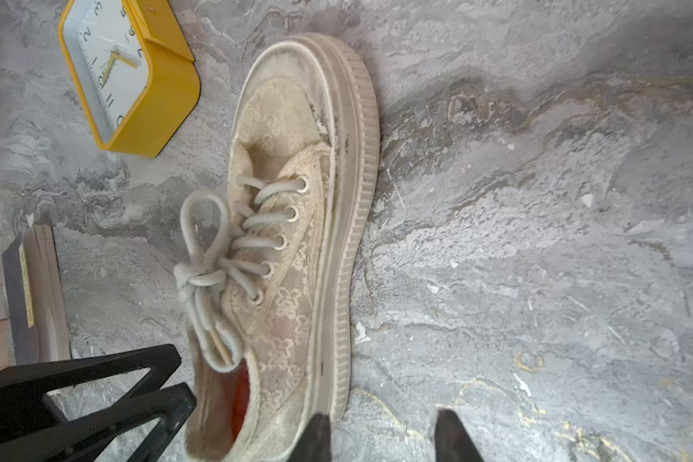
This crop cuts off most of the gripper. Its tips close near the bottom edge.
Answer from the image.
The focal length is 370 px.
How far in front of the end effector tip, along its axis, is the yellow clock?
281 mm.
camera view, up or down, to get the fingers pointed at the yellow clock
Up.
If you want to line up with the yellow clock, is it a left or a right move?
Left.
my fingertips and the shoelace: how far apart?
164 mm.
